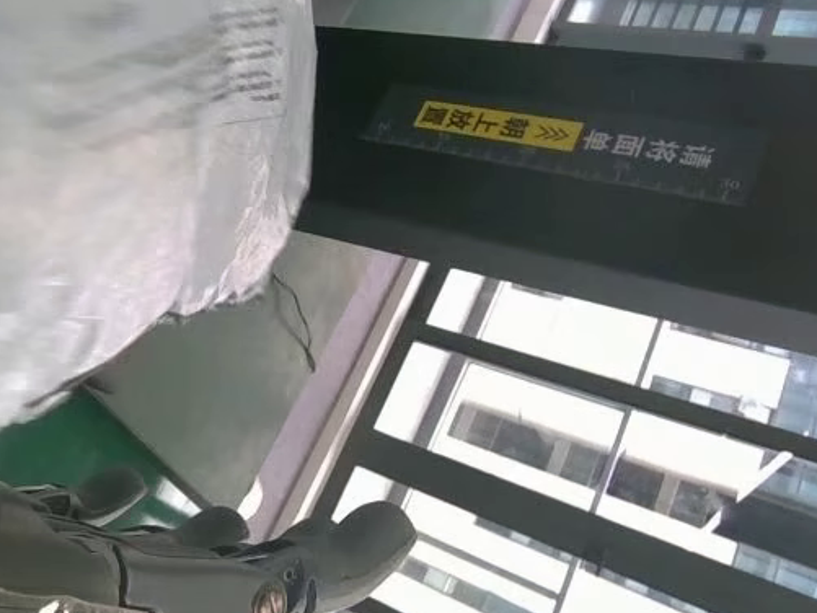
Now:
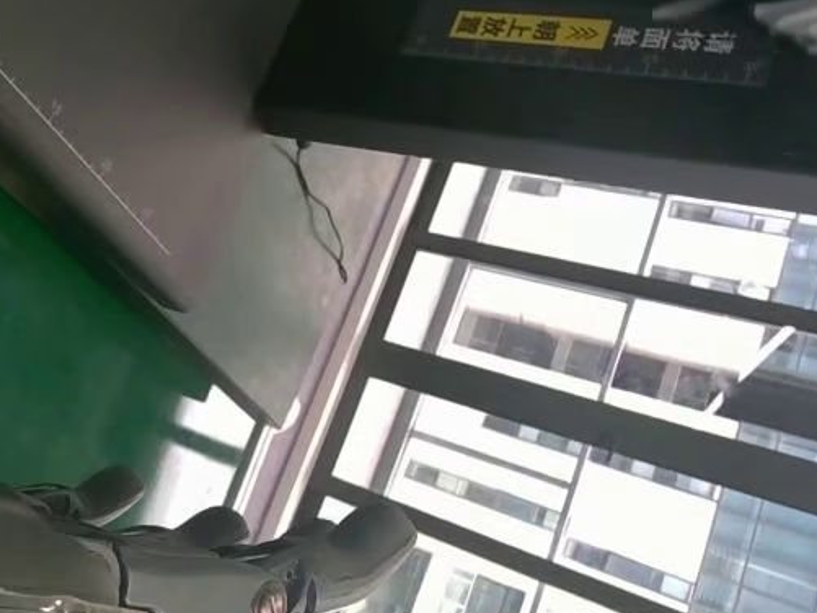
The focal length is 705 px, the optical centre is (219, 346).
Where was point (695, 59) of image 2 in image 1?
[670, 171]
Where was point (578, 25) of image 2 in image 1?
[547, 125]
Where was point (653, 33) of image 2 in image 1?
[626, 140]
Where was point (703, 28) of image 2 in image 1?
[679, 139]
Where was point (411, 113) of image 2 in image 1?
[367, 202]
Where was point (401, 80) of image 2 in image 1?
[360, 167]
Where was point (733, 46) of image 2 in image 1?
[710, 161]
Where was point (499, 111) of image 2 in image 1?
[459, 208]
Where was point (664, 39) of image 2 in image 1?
[637, 147]
